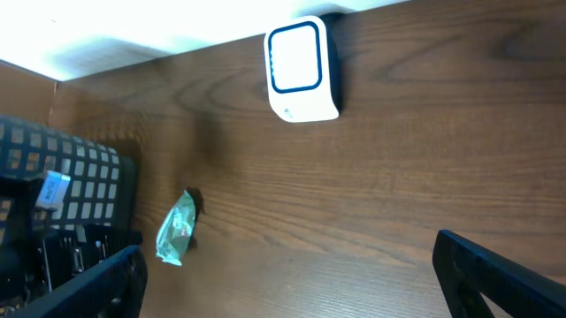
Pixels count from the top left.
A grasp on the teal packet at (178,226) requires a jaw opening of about 5.0 centimetres.
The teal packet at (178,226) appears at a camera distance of 47.1 centimetres.
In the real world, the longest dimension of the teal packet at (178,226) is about 11.4 centimetres.
